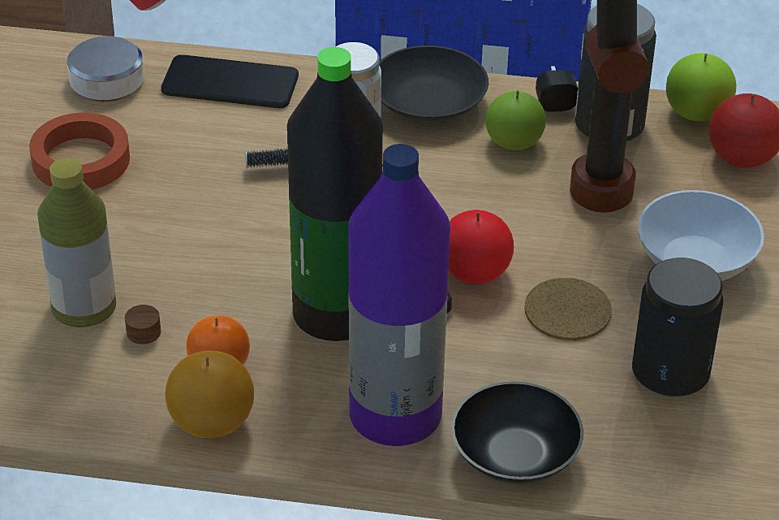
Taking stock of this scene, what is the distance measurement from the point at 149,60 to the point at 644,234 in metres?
0.632

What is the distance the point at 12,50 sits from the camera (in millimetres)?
2215

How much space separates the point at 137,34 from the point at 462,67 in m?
1.528

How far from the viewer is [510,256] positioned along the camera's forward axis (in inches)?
74.93

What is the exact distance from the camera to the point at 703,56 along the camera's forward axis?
6.902 ft

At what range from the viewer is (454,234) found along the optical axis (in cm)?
189.2

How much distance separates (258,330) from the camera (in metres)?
1.876

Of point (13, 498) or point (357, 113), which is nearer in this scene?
point (357, 113)

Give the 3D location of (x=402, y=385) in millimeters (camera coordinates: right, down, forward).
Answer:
(11, 113, 1710)

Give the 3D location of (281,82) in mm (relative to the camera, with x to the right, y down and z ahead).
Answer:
(-122, -202, 2163)

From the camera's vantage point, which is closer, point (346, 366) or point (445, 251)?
point (445, 251)

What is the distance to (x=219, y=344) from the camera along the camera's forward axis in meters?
1.789

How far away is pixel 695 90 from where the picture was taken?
6.836 feet

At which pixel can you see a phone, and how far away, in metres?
(230, 81), 2.163 metres

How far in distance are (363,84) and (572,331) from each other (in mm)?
368

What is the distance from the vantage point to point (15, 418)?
70.27 inches

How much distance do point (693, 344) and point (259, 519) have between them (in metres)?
1.095

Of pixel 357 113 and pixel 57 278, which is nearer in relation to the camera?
pixel 357 113
